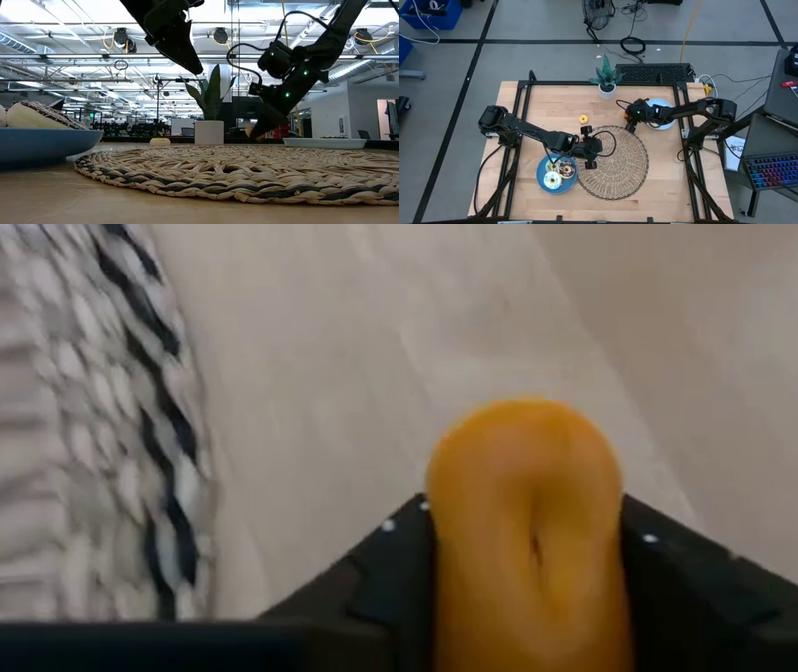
Operator: What distance separates the orange donut @ <526, 551> from the camera (centimeters)?
Robot: About 8.6 cm
